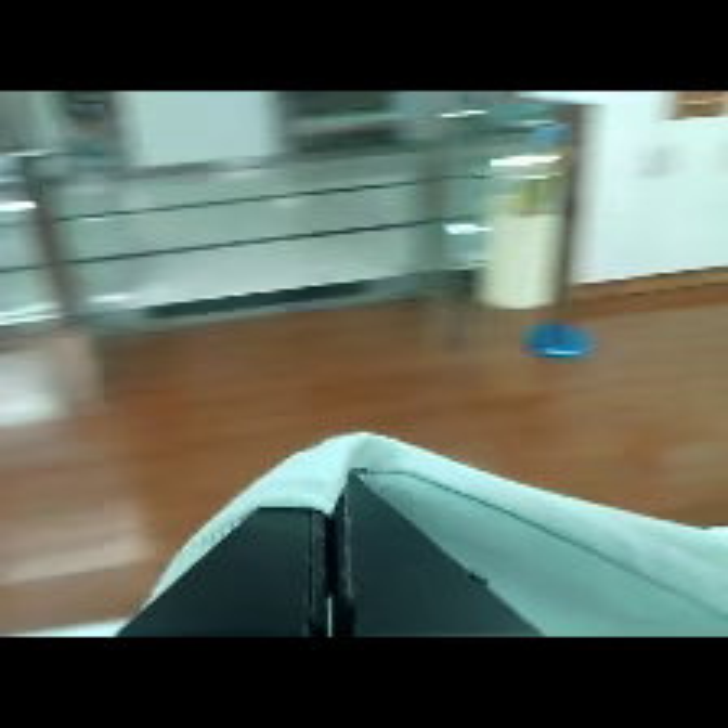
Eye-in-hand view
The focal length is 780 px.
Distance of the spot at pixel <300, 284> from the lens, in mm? Approximately 2201 mm.
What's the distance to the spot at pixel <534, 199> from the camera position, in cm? Approximately 203.4 cm.
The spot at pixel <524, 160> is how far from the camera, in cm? Approximately 200.1 cm.
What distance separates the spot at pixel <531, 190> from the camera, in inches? Approximately 79.7 in.
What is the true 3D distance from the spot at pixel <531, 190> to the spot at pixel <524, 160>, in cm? Approximately 7.7 cm.
